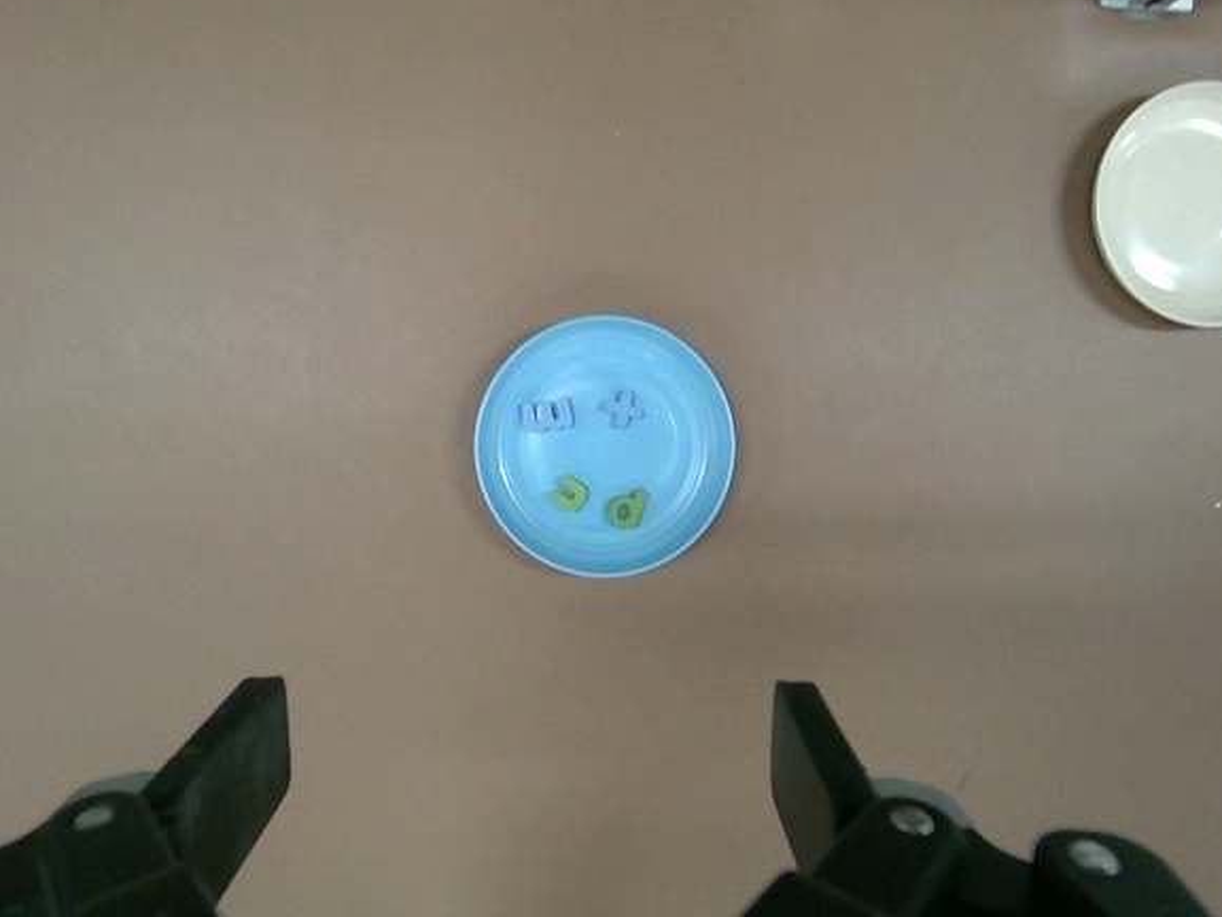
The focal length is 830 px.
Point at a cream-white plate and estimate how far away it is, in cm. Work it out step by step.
Location: (1182, 202)
Edge pixels: (1172, 88), (1172, 321)
Span in the image = 321 − 88 = 233 px
Real span ≈ 18.8 cm
Depth = focal length × real span / span in the image = 830 × 18.8 / 233 = 67.0 cm
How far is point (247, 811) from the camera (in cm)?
13.3
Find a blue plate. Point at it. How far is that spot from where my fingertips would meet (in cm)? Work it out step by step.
Where the fingertips would meet: pixel (530, 727), depth ≈ 16.4 cm
Blue plate: pixel (605, 351), depth ≈ 64.6 cm
Ahead = object depth − fingertip depth = 64.6 − 16.4 = 48.2 cm
Right of the fingertips ≈ 2.9 cm
Down from the fingertips ≈ -11.3 cm
Straight-line distance = √(ahead² + right² + down²) = √(48.2² + 2.9² + (-11.3)²) = 49.6 cm
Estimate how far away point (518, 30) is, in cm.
65.0
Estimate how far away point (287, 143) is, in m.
0.637
